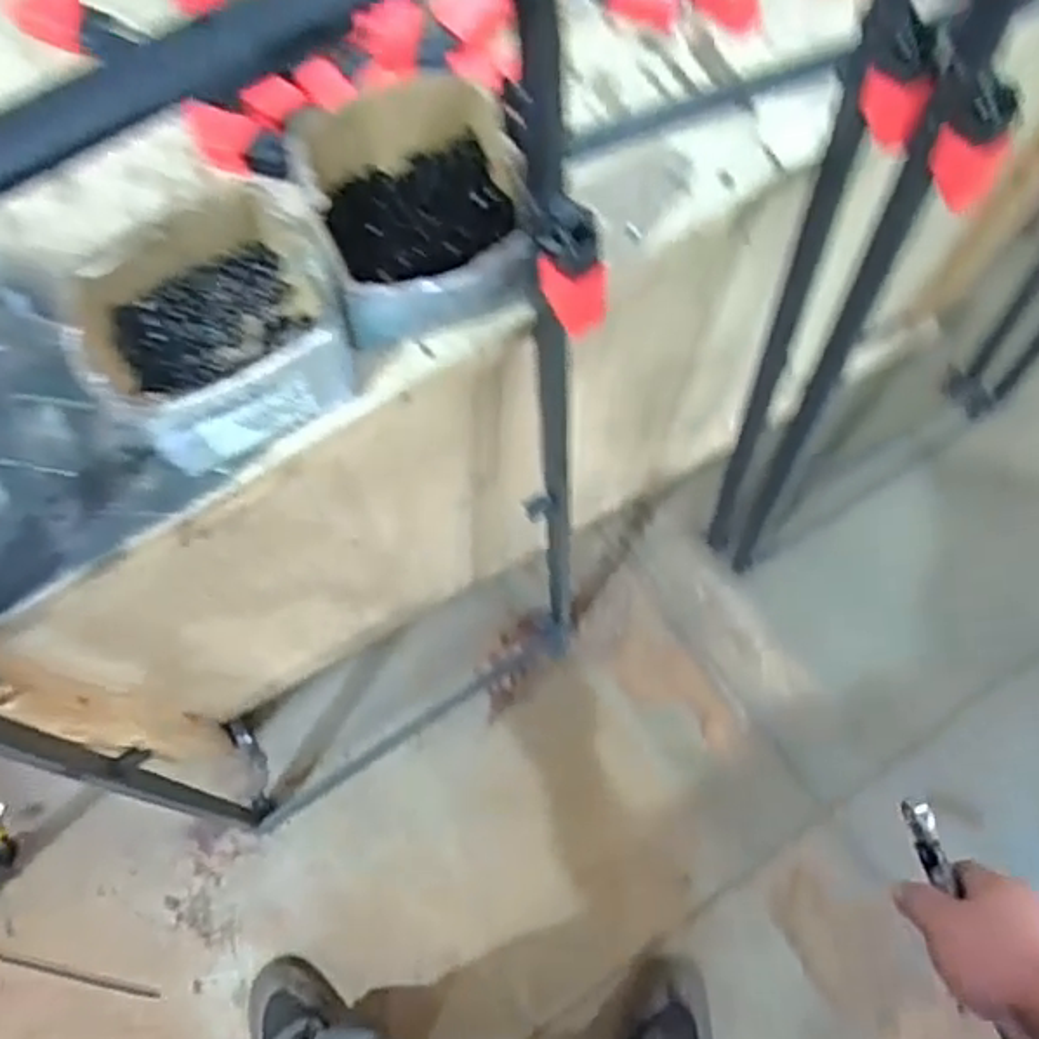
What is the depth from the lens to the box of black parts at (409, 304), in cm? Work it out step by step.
Opposite edges: (381, 88), (465, 321)
Physical size across the line of sight ~ 17.2 cm
Size in pixels = sqrt((465 - 381)**2 + (321 - 88)**2) = 248 px
Focal length ~ 990 px
Distance from the camera = focal length * physical size / size in pixels = 990 * 17.2 / 248 = 68.7 cm
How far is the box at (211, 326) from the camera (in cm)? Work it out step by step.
Opposite edges: (75, 369), (319, 253)
Physical size across the line of sight ~ 18.0 cm
Size in pixels = sqrt((319 - 75)**2 + (369 - 253)**2) = 270 px
Distance from the camera = focal length * physical size / size in pixels = 990 * 18.0 / 270 = 66.0 cm
